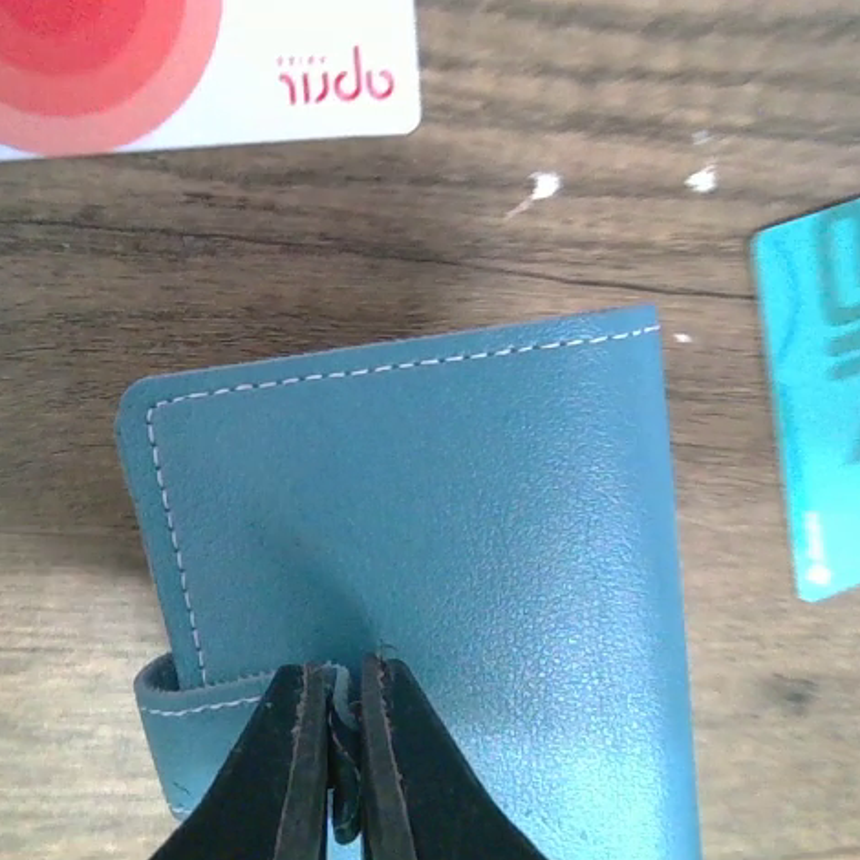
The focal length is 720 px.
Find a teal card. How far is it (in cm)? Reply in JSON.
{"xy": [835, 268], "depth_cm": 14.7}
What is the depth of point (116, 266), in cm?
12.1
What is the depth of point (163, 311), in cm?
12.4
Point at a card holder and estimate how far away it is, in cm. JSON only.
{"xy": [449, 502], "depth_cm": 9.1}
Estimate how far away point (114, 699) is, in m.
0.137
